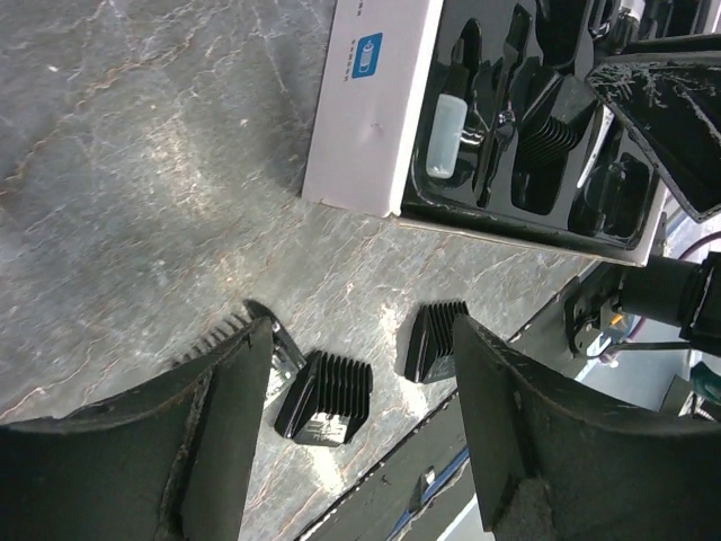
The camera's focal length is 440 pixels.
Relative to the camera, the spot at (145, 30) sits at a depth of 14.7 cm.
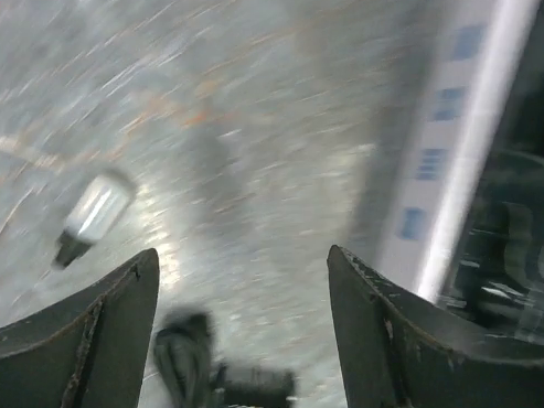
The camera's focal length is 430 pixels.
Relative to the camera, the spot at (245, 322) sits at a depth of 24.9 cm.
